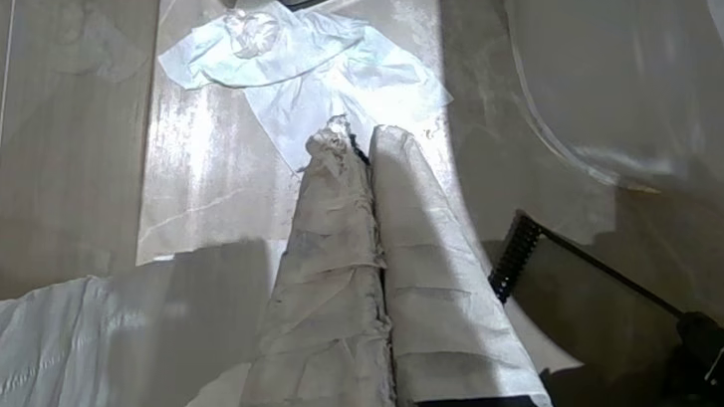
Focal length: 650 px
From the viewpoint of this photo, point 150,195 is 59.5 centimeters away.
The actual distance between point 525,185 and point 546,341 is close to 14.6 centimeters.
The range from the camera to point 623,178 is 62.1 centimeters.
